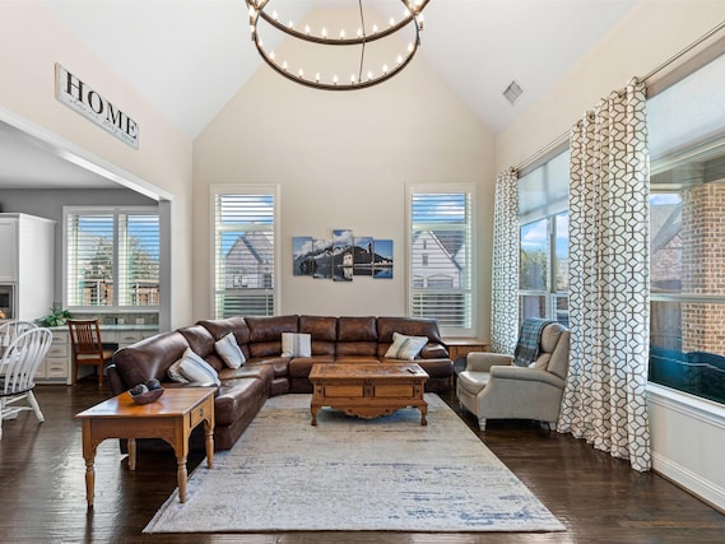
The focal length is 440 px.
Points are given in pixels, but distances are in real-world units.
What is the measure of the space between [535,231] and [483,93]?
2064mm

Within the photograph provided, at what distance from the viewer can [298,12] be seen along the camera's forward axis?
624 cm

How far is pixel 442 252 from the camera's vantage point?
6.88 m

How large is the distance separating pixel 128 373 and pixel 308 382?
2.47 m

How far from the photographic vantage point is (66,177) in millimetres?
6166

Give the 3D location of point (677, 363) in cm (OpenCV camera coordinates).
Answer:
(237, 69, 340)

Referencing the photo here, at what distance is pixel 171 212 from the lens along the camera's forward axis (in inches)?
238

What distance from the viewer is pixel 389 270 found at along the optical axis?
22.4ft

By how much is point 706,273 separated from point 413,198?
13.8 feet

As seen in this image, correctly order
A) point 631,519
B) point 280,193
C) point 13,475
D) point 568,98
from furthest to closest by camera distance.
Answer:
1. point 280,193
2. point 568,98
3. point 13,475
4. point 631,519

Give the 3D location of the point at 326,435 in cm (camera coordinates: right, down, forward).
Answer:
(-33, 150, 403)

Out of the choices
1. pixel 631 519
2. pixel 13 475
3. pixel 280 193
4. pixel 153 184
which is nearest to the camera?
pixel 631 519

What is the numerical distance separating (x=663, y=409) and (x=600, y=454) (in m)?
0.67

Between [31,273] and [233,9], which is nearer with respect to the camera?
[233,9]

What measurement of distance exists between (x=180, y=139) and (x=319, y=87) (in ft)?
13.4

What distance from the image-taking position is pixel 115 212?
691cm

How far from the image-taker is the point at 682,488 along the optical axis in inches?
121

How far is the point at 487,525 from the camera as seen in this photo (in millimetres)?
2562

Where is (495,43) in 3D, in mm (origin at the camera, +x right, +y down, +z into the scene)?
(1517, -2622, 5099)

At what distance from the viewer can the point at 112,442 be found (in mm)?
3881

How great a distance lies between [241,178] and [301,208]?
1059mm

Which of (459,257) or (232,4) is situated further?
(459,257)

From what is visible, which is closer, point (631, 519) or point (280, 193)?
point (631, 519)
